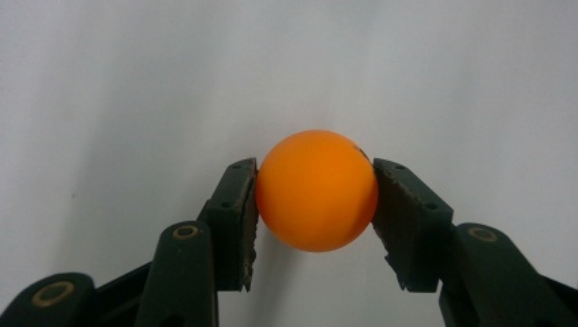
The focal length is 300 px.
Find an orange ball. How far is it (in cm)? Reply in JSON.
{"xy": [315, 191], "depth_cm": 7.4}
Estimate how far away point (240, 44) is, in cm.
14.6
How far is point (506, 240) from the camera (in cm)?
6.5
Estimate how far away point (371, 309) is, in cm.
14.8
